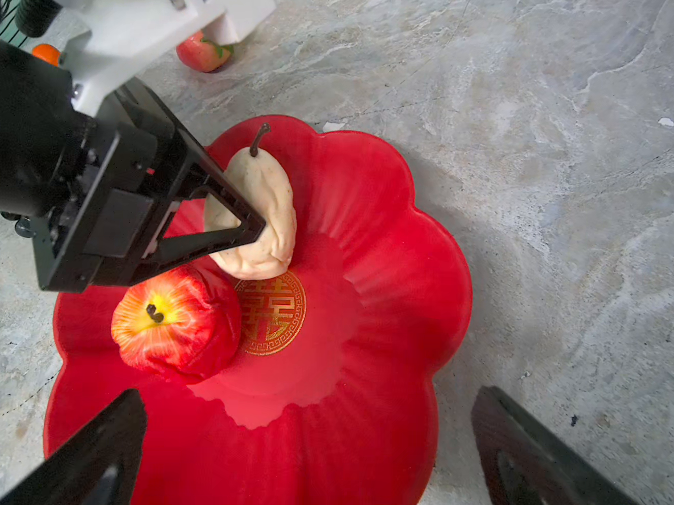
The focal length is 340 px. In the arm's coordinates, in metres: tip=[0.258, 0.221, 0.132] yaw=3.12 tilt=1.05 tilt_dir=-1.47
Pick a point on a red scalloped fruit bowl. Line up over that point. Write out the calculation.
Red scalloped fruit bowl: pixel (305, 434)
Going straight down, the gripper lands at: (346, 427)
Offset right in the picture ≈ -0.024 m
Offset up in the picture ≈ -0.004 m
Picture right, in the arm's axes = (cos(yaw), sin(yaw)) = (cos(3.12), sin(3.12)) = (-1.000, 0.022)
Picture up, in the arm's axes = (-sin(yaw), cos(yaw)) = (-0.022, -1.000)
Move = offset right × picture right + offset up × picture up = -0.024 × (-1.000, 0.022) + (-0.004) × (-0.022, -1.000) = (0.024, 0.003) m
Target = tip + move = (0.258, 0.221) + (0.024, 0.003) = (0.282, 0.224) m
Distance to move = √(0.024² + 0.003²) = 0.024 m
Lined up before the move (within 0.02 m)? 0.024 ≥ 0.02, so no
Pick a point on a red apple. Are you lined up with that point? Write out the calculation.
Red apple: pixel (177, 315)
Going straight down, the gripper lands at: (346, 427)
Offset right in the picture ≈ -0.086 m
Offset up in the picture ≈ 0.048 m
Picture right, in the arm's axes = (cos(yaw), sin(yaw)) = (cos(3.12), sin(3.12)) = (-1.000, 0.022)
Picture up, in the arm's axes = (-sin(yaw), cos(yaw)) = (-0.022, -1.000)
Move = offset right × picture right + offset up × picture up = -0.086 × (-1.000, 0.022) + 0.048 × (-0.022, -1.000) = (0.085, -0.050) m
Target = tip + move = (0.258, 0.221) + (0.085, -0.050) = (0.343, 0.171) m
Distance to move = √(0.085² + (-0.050)²) = 0.099 m
Lined up (within 0.02 m)? 0.099 ≥ 0.02, so no
